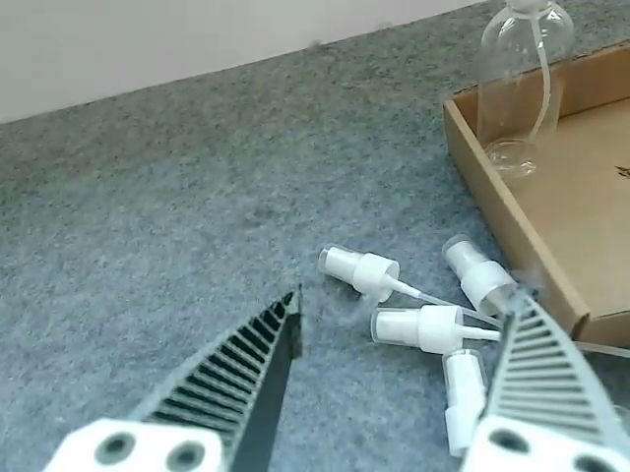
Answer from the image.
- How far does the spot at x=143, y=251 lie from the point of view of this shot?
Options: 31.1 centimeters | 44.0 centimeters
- 31.1 centimeters
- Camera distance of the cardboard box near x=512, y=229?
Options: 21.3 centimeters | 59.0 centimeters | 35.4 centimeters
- 21.3 centimeters
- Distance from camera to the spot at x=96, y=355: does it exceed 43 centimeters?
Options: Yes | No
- No
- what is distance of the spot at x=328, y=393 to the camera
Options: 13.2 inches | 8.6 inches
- 8.6 inches
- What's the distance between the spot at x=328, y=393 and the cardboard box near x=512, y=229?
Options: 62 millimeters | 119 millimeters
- 119 millimeters
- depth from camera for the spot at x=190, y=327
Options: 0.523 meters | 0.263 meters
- 0.263 meters
